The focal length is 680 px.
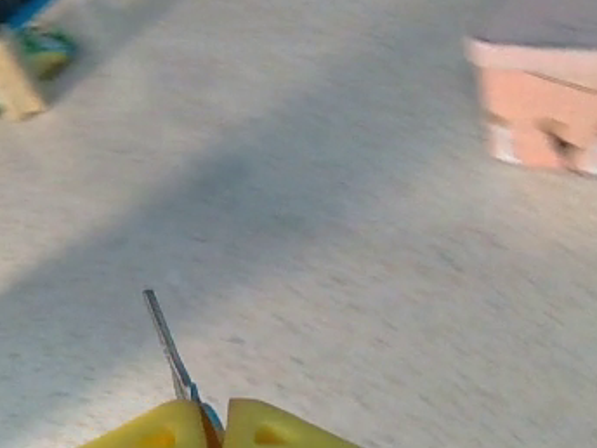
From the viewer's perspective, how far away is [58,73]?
688mm

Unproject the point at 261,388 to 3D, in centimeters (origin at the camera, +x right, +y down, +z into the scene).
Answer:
(-2.0, 8.6, 36.3)

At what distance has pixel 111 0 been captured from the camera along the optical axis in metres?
0.776

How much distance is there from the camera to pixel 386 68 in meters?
0.525

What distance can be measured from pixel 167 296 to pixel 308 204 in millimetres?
108

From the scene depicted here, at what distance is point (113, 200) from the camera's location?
1.668 feet

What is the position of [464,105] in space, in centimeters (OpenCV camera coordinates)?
(11.0, -8.0, 47.0)

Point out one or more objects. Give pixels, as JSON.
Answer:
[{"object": "key", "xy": [172, 356]}]

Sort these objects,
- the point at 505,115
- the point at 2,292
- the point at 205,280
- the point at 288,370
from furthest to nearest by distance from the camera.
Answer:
the point at 2,292 → the point at 205,280 → the point at 505,115 → the point at 288,370

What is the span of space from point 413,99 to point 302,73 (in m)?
0.105

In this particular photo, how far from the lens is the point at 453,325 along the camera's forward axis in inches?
14.12

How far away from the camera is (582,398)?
317 millimetres

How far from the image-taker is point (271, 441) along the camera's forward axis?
8.2 centimetres

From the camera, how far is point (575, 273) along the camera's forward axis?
0.361 meters

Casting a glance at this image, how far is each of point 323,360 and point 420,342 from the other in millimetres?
50

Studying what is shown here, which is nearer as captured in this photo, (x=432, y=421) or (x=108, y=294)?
(x=432, y=421)

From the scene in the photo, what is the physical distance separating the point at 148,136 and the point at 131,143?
0.051ft

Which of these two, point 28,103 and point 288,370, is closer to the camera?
point 288,370
